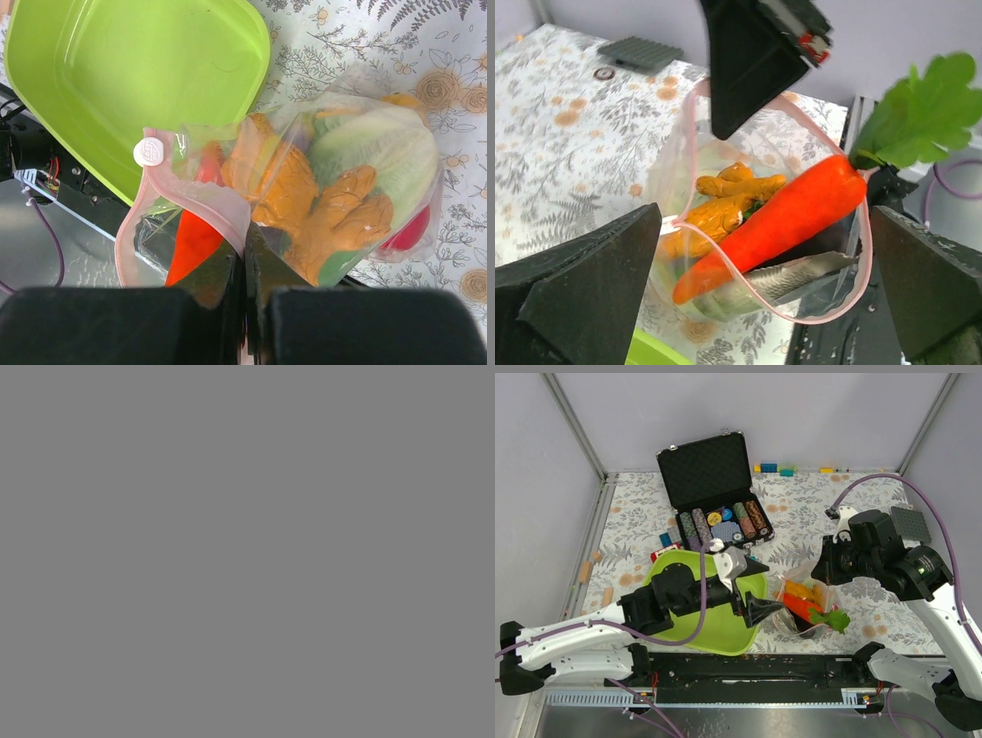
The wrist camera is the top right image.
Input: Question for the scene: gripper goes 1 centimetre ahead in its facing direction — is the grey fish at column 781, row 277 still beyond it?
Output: yes
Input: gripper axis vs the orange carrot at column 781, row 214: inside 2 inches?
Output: no
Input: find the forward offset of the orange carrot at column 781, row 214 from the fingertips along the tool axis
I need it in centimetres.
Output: 5.0 centimetres ahead.
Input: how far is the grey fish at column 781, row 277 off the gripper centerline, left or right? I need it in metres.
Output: Just about 0.011 metres to the right.
